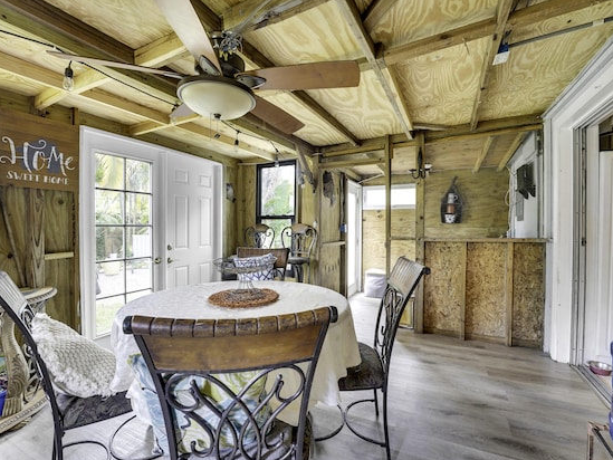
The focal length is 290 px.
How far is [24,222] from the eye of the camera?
2.36 m

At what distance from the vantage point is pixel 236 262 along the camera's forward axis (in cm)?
182

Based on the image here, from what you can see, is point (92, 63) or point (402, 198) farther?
point (402, 198)

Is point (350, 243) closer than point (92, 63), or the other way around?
point (92, 63)

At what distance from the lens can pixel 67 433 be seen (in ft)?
5.90

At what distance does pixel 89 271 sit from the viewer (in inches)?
109

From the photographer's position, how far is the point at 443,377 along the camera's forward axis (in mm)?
2408

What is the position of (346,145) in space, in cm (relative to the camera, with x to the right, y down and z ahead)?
(52, -111, 386)

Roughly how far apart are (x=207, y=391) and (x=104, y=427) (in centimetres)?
157

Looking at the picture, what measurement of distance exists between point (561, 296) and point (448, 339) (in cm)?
109

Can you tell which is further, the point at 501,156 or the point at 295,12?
the point at 501,156

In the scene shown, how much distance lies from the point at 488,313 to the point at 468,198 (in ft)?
7.71

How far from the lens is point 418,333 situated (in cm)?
337

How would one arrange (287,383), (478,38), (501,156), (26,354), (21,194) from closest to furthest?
(287,383) → (478,38) → (26,354) → (21,194) → (501,156)

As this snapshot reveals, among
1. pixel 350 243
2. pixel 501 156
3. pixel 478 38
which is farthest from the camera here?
pixel 350 243

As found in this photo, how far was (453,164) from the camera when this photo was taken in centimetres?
473

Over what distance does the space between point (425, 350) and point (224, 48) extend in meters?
3.00

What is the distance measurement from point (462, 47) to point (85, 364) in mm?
2667

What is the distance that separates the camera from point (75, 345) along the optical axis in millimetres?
1373

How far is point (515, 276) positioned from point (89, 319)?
13.7ft

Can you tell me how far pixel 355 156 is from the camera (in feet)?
13.2

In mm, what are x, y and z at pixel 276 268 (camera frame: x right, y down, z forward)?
(-305, 382, 2938)

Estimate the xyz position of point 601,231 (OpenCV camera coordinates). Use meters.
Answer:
(2.34, 0.01, 2.38)
